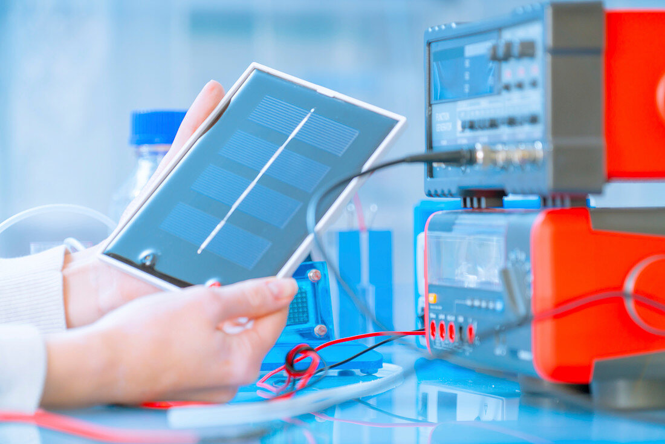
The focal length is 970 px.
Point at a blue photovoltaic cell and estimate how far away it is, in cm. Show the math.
Location: (253, 201)
Opposite edges: (198, 177), (292, 214)
Size in the image = √((292 − 198)² + (214 − 177)²) = 101 px
Physical size ≈ 6.4 cm
Distance from the camera = focal length × physical size ÷ size in the image = 970 × 6.4 ÷ 101 = 61.5 cm
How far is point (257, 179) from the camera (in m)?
0.614
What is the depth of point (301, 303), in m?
0.659
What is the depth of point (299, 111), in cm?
63.2
